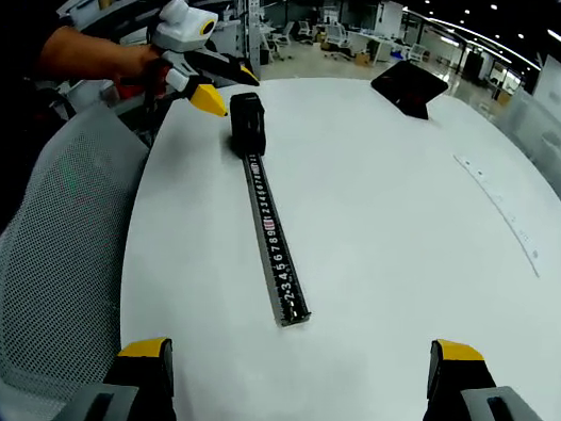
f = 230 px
Query: how far away is point [209, 247] from the camera in this shot
Report lengths in centimetres.
Result: 22.5 centimeters.
Query: Point [254, 284] — depth? Report lengths in centimetres.
Result: 19.8 centimeters.
Query: Quick one: depth of point [290, 312]? Report lengths in centimetres.
Result: 16.6 centimeters.
Query: what depth is point [186, 372] at
Report lengths in centimetres.
Result: 14.3 centimeters.
Query: Report the depth value at point [268, 392]. Report lengths in centimetres.
Result: 13.4 centimeters.
Query: Guess how far point [132, 152] is from the lens. Report lengths in centimetres.
Result: 34.2 centimeters.
